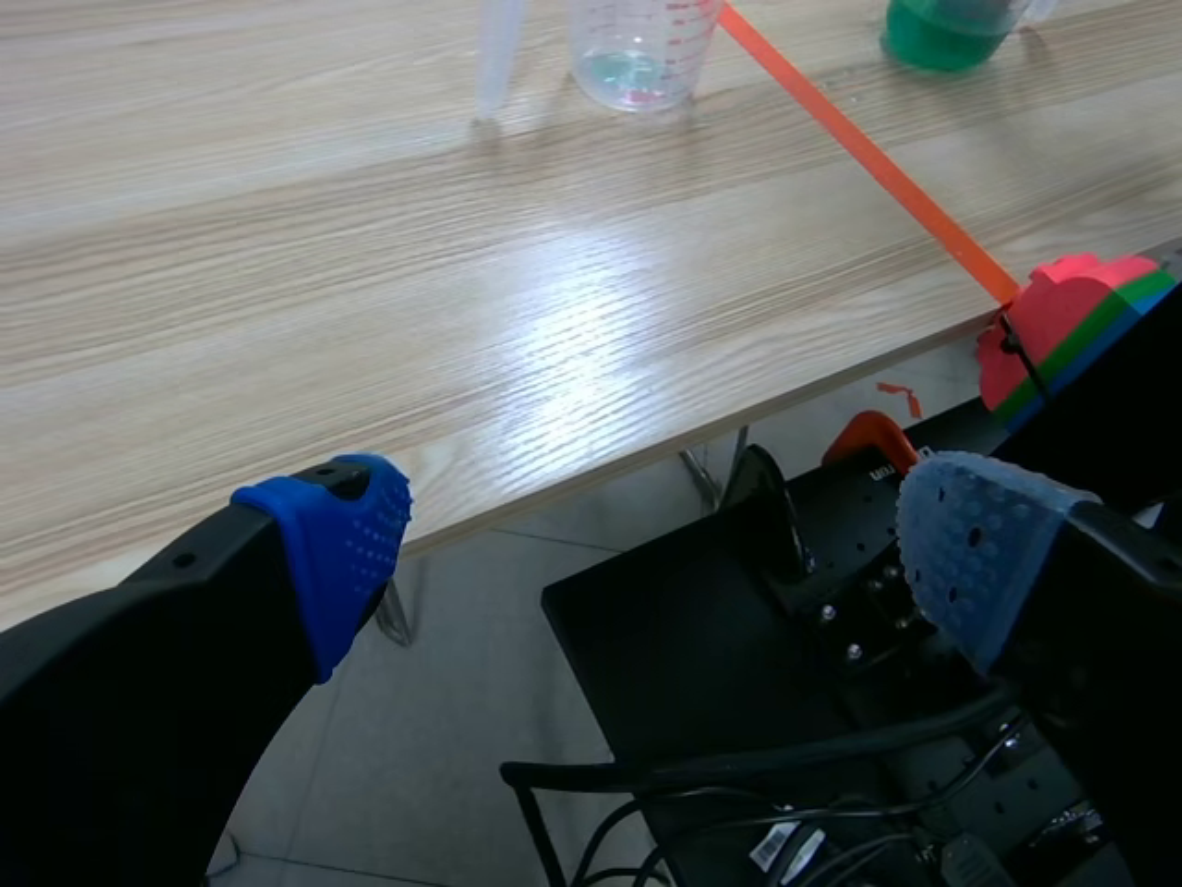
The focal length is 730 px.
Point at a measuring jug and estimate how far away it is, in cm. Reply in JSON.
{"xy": [638, 45], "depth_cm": 37.4}
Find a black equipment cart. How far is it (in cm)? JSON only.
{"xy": [813, 703], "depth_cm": 47.3}
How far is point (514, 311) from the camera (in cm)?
32.4
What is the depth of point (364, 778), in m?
0.87
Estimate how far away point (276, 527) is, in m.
0.09
